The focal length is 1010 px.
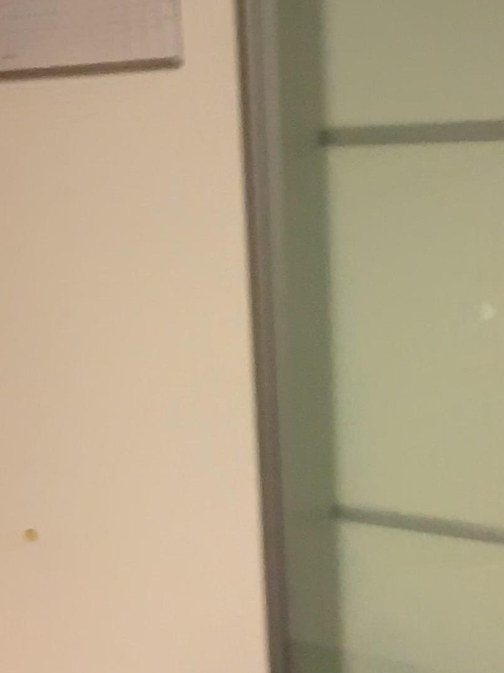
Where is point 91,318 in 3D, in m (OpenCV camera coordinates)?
(-0.14, -0.02, 0.91)

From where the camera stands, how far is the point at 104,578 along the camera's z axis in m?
0.97

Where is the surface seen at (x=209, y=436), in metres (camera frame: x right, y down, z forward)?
(-0.04, 0.09, 0.88)

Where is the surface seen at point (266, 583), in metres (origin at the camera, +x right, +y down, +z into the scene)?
(0.01, 0.21, 0.88)

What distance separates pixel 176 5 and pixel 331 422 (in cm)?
37

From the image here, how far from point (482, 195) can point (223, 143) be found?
0.22m

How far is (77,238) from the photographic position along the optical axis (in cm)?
90

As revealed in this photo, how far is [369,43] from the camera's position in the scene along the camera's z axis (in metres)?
0.84

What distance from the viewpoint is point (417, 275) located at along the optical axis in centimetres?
88

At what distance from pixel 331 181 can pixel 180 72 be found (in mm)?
159

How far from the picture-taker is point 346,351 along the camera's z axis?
2.87 ft

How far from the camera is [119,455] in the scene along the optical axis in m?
0.93

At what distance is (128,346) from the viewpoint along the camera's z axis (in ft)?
2.94

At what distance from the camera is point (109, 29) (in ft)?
2.73

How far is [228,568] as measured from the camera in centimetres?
90
